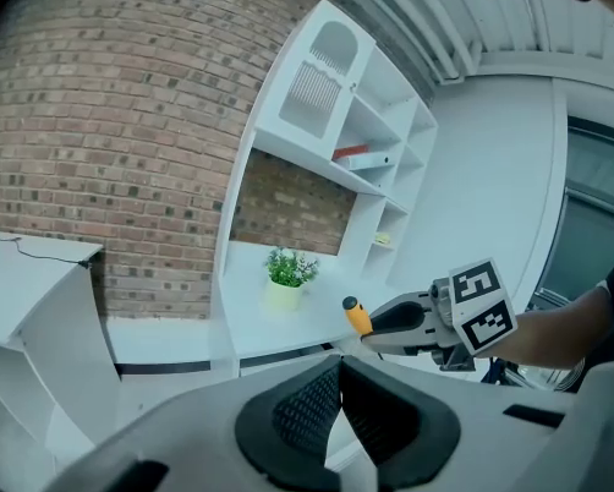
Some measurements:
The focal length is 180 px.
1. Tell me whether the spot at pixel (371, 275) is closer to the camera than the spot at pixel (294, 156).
nope
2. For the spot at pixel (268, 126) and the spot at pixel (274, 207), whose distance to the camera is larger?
spot at pixel (274, 207)
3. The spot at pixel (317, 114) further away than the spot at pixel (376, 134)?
nope
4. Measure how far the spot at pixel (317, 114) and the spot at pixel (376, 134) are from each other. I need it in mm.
456
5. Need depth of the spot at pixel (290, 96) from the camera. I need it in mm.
544
